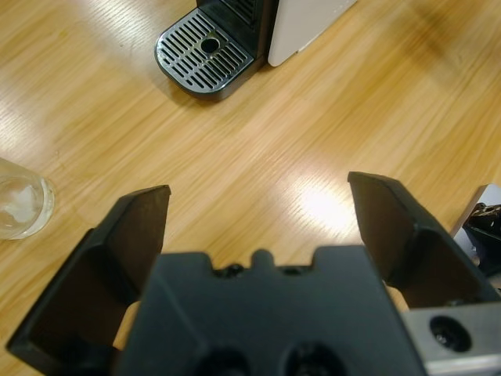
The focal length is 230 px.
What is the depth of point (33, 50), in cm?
23.5
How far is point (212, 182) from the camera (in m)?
0.237
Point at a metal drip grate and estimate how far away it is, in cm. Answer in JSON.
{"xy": [197, 54], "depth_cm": 23.2}
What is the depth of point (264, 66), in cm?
26.4
